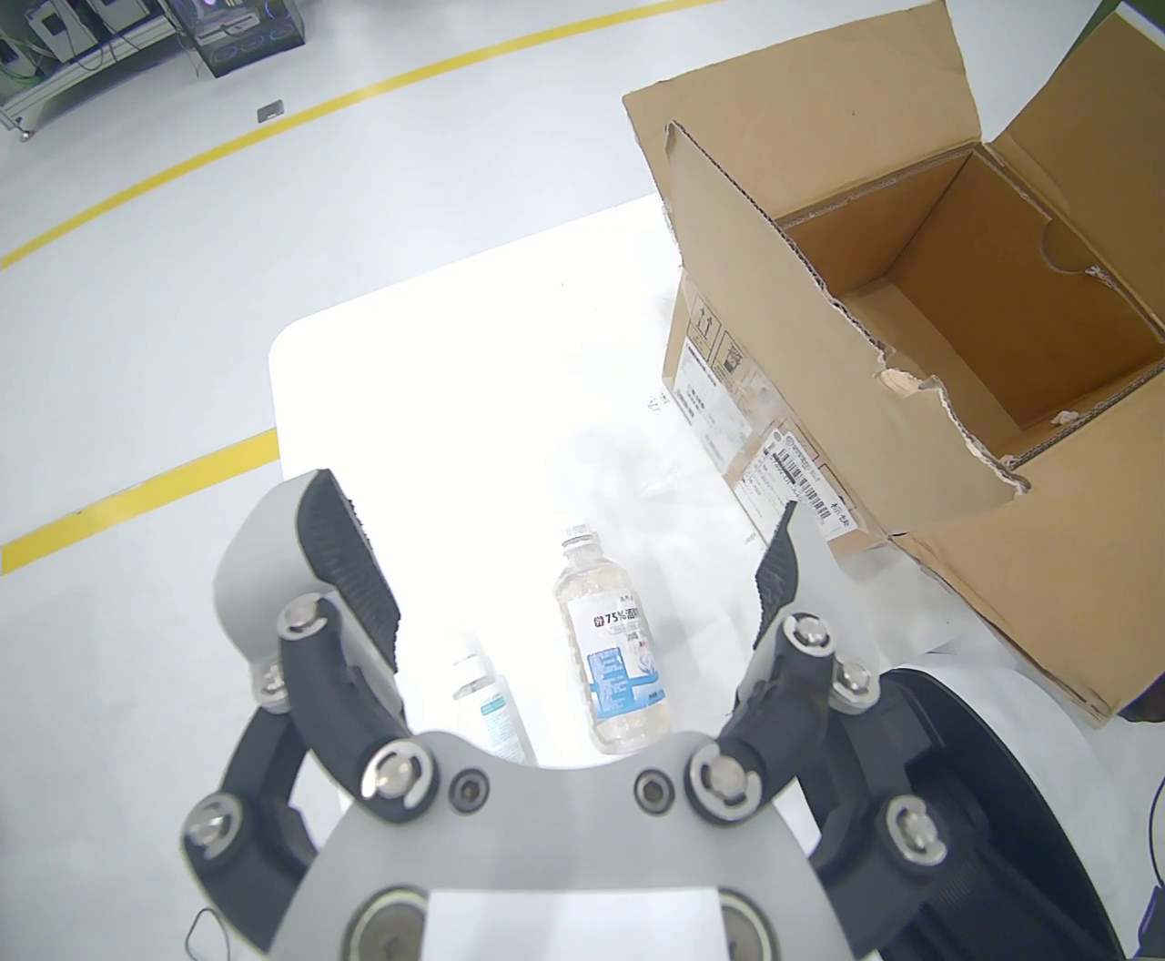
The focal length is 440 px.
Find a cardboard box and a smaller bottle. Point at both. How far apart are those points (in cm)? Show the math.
Cardboard box: at (948, 311), depth ≈ 43.4 cm
Smaller bottle: at (487, 722), depth ≈ 34.8 cm
Offset in the image plane ≈ 60.0 cm
Depth offset = 43.4 - 34.8 = 8.6 cm
Distance = √(offset in the image plane² + depth offset²) = √(60.0² + 8.6²) = 60.6 cm
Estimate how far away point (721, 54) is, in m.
1.713
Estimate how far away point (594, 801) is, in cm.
6.0
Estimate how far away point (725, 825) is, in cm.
5.7
